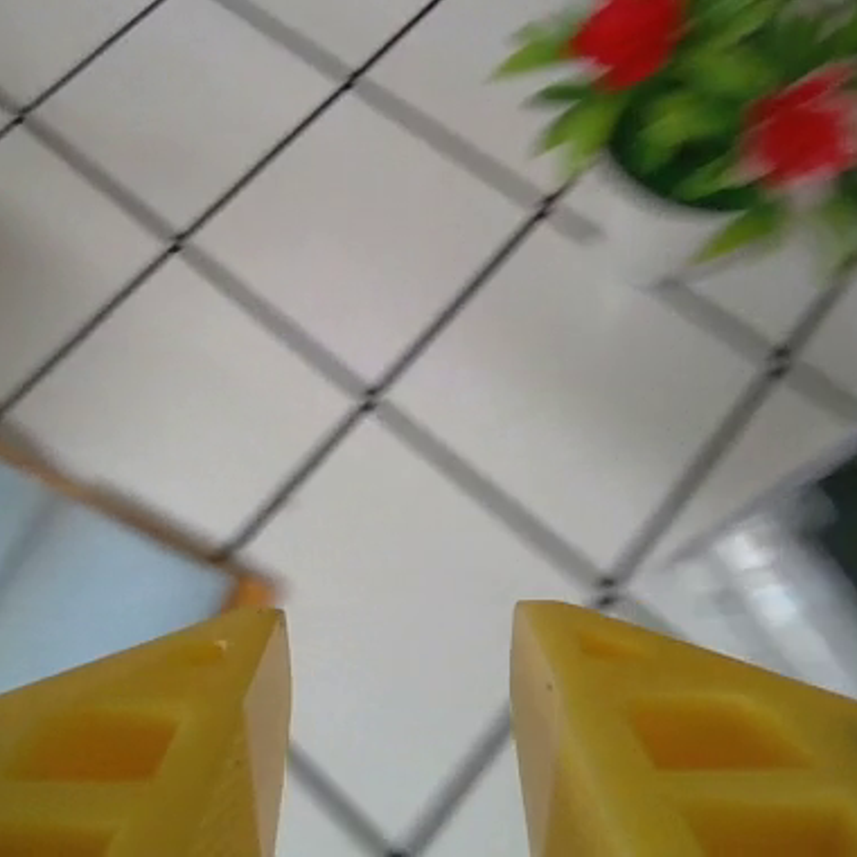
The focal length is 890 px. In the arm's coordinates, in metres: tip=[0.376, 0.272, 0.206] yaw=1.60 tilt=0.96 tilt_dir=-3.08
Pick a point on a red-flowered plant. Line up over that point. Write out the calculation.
Red-flowered plant: at (745, 91)
Spot straight below the gripper: (433, 748)
Offset right in the image ~ 0.082 m
Offset up in the image ~ 0.135 m
Image right, in the arm's axes = (cos(yaw), sin(yaw)) = (cos(1.60), sin(1.60)) = (-0.029, 1.000)
Image up, in the arm's axes = (-sin(yaw), cos(yaw)) = (-1.000, -0.029)
Move = offset right * image right + offset up * image up = 0.082 * (-0.029, 1.000) + 0.135 * (-1.000, -0.029) = (-0.137, 0.078) m
Target = tip + move = (0.376, 0.272) + (-0.137, 0.078) = (0.239, 0.350) m
Distance to move = sqrt((-0.137)**2 + 0.078**2) = 0.158 m
Lined up before the move (within 0.02 m)? 0.158 >= 0.02, so no
